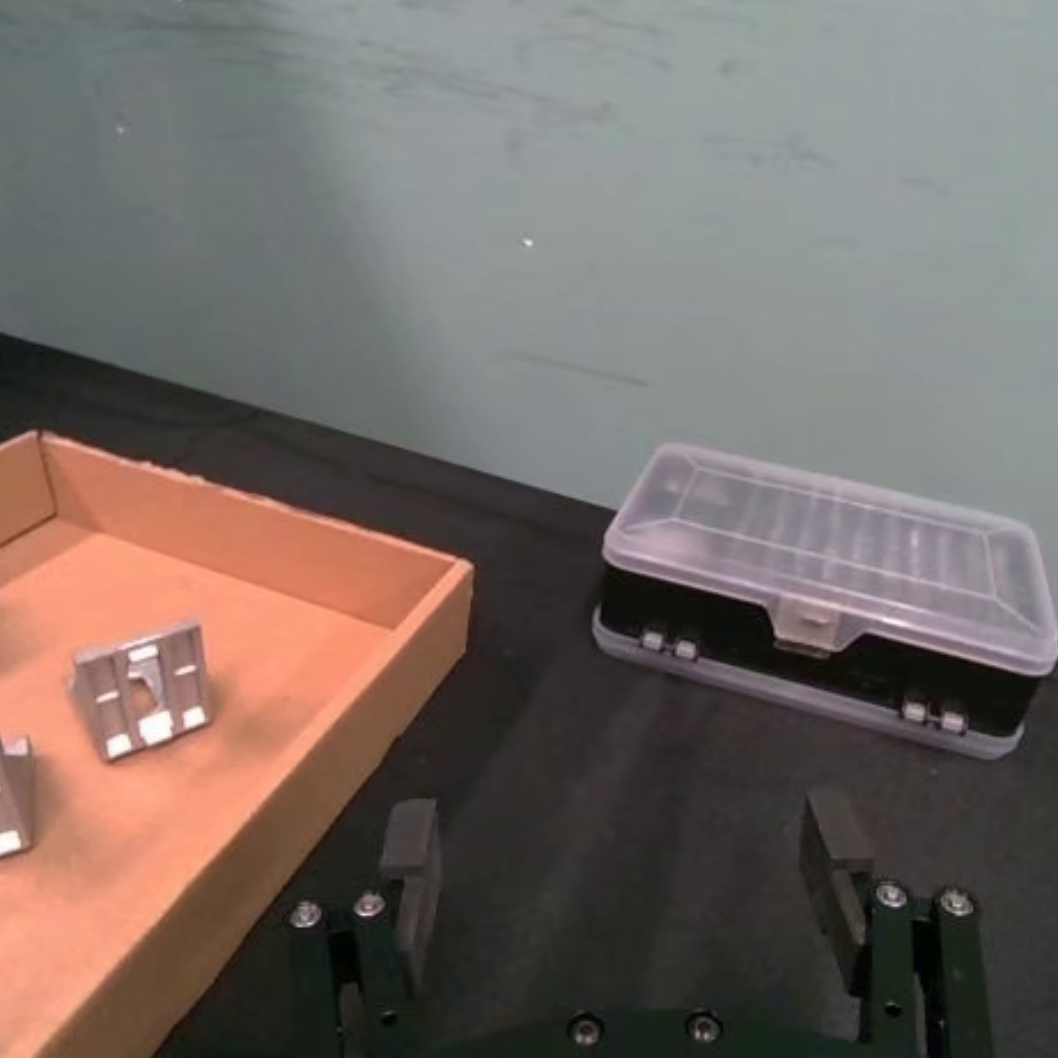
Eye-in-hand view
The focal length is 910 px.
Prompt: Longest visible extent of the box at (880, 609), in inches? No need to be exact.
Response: 6 in

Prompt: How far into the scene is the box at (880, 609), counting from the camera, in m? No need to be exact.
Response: 0.30 m

